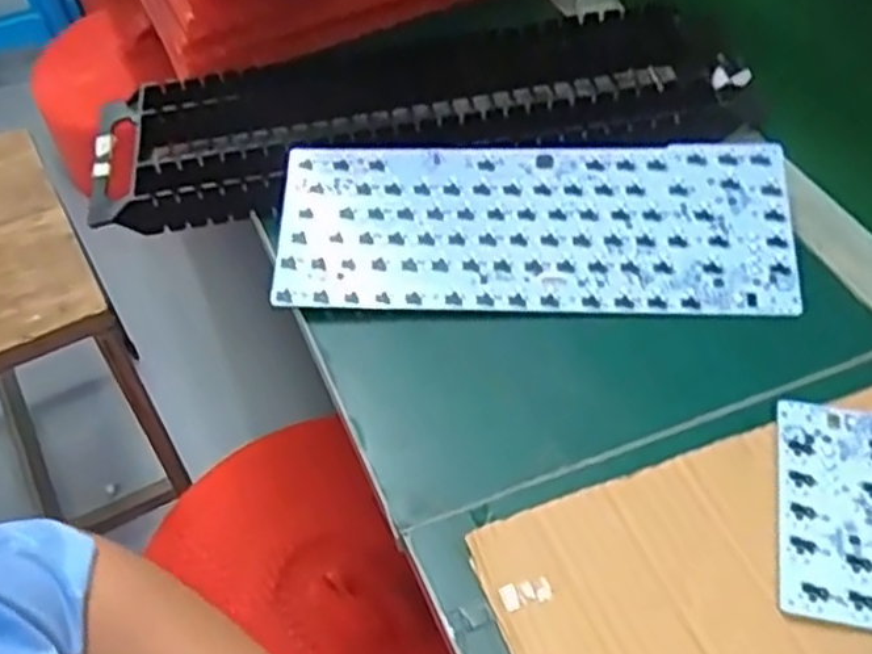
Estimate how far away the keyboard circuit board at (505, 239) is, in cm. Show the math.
Edges: (279, 228), (792, 228)
Physical size ≈ 32.0 cm
Size in pixels = 792 - 279 = 513 px
Focal length ≈ 880 px
Distance from the camera = focal length · physical size / size in pixels = 880 · 32.0 / 513 = 54.9 cm
